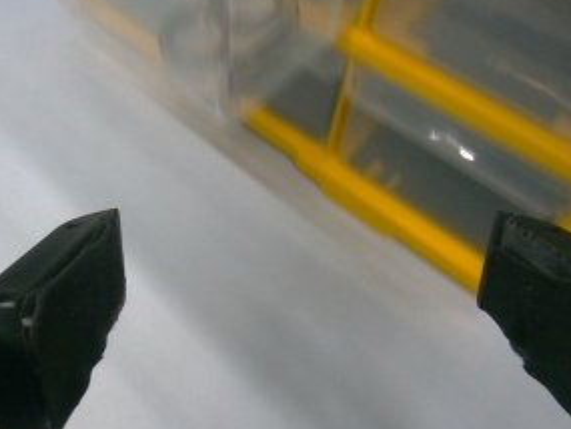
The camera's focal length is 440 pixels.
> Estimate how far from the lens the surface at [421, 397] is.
Approx. 240 mm.
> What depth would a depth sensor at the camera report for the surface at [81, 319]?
Approx. 72 mm.
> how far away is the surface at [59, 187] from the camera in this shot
Approx. 287 mm.
